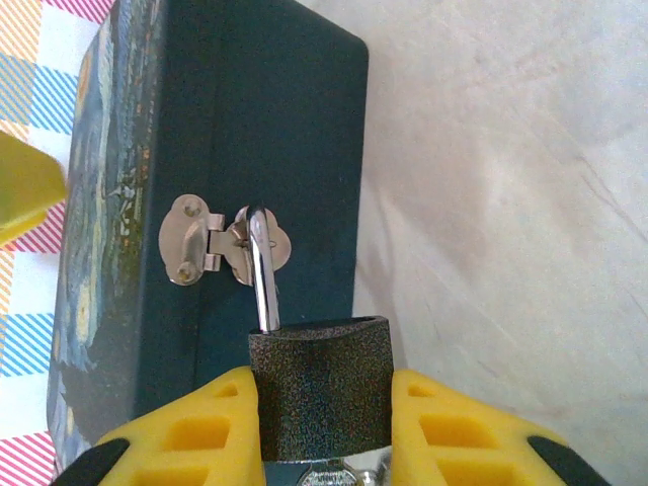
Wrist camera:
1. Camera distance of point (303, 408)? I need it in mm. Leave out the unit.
78
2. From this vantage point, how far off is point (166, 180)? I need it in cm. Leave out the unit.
9.8
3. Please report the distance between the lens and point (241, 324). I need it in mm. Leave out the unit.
110
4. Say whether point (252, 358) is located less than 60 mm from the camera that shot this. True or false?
False.
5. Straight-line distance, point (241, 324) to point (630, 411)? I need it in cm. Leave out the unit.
9.1
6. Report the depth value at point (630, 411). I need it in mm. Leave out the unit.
80
